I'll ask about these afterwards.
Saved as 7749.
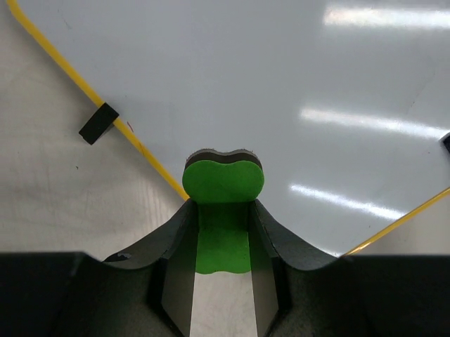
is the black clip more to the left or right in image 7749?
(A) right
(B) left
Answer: (B) left
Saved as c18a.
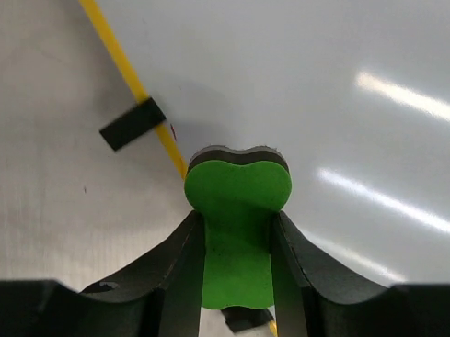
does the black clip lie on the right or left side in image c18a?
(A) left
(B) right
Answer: (A) left
